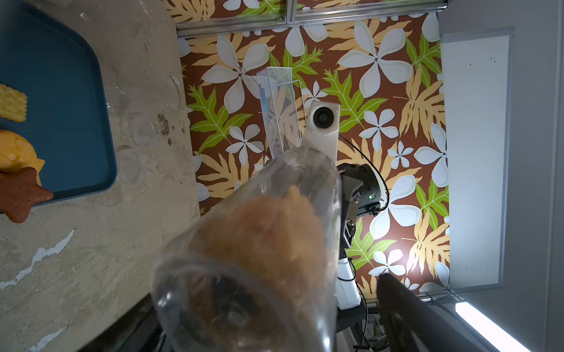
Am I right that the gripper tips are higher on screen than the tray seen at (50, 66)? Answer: no
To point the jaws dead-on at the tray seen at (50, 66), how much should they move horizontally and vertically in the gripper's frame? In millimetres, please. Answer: left 301 mm / up 90 mm
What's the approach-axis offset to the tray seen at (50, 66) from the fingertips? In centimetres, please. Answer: 22.6 cm
